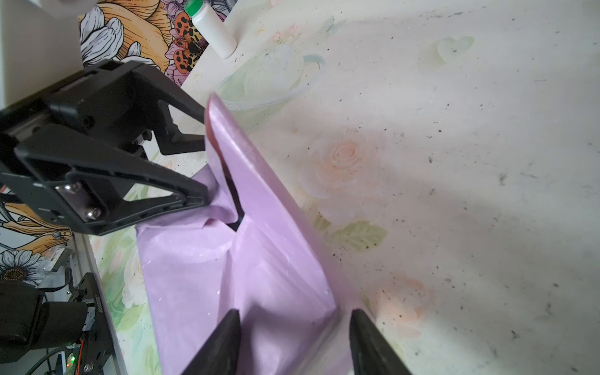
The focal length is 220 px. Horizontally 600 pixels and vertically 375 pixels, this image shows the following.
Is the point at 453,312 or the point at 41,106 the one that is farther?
the point at 453,312

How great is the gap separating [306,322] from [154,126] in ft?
0.610

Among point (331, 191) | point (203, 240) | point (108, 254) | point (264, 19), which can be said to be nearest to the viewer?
point (203, 240)

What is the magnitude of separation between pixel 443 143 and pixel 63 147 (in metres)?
0.275

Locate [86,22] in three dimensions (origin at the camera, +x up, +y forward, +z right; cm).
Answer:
(33.3, 47.5, -46.0)

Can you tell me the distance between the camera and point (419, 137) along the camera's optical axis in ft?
0.741

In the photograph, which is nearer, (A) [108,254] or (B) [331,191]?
(B) [331,191]

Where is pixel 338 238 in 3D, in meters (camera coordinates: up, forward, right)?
(-0.050, 0.223, 0.040)

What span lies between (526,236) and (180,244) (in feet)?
0.782

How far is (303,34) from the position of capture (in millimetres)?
401

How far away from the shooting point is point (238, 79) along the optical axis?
45.3 centimetres

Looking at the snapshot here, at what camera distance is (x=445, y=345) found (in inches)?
6.12

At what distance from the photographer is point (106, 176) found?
0.366 ft

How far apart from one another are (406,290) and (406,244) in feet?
0.119

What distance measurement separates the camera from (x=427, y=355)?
6.21 inches

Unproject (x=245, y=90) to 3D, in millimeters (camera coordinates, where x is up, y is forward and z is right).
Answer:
(171, 420, -104)

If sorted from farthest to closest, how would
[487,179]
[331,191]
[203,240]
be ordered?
[331,191] → [487,179] → [203,240]

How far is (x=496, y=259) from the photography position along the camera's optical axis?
16.2 centimetres

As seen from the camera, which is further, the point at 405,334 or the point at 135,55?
the point at 135,55

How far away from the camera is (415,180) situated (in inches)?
8.31

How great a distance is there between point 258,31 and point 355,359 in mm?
571

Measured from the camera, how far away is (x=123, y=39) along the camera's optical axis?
52.3 cm

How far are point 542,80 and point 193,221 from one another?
30.1cm
